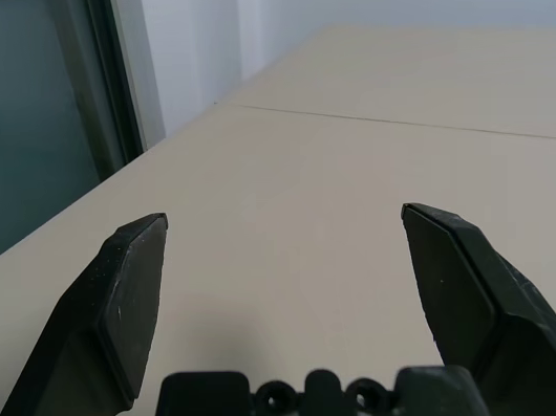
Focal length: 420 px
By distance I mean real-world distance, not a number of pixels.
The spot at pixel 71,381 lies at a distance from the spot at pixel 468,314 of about eight centimetres.
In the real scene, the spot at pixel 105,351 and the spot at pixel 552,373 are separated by eight centimetres, point to point.
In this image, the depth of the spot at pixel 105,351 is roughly eight centimetres.
